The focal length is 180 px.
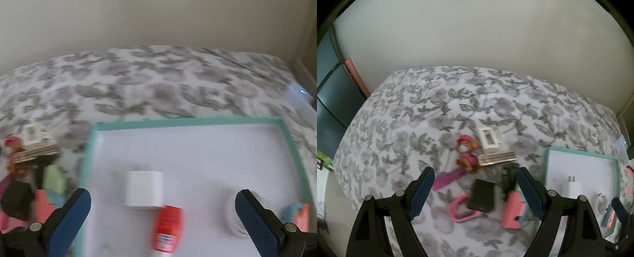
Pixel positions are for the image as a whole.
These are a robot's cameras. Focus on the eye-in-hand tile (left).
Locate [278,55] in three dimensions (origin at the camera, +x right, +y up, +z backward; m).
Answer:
(0.384, 0.243, -0.437)

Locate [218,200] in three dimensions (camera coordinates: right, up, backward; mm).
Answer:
(74, -88, -195)

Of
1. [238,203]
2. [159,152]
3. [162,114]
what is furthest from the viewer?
[162,114]

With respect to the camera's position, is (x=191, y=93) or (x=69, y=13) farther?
(x=69, y=13)

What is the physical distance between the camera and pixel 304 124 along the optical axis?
0.261m

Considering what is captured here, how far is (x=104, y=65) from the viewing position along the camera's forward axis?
393 mm

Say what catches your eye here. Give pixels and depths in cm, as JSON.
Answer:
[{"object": "tray", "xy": [293, 148], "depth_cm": 20.6}, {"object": "white charger", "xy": [144, 189], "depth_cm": 18.3}, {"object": "red tube", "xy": [167, 225], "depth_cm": 16.3}]

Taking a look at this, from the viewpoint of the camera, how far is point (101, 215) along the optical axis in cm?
19.0

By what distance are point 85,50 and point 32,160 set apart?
388mm

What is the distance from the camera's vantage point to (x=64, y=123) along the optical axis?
0.287 meters

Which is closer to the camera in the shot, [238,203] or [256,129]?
[238,203]

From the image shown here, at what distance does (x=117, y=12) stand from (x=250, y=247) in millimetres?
567

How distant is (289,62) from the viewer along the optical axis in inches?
17.43

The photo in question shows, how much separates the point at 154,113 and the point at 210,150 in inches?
4.19

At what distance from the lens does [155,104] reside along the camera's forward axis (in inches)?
11.78

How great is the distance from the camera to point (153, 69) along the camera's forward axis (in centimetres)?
36.5

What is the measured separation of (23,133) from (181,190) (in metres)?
0.275

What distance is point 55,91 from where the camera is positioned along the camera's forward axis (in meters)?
0.347
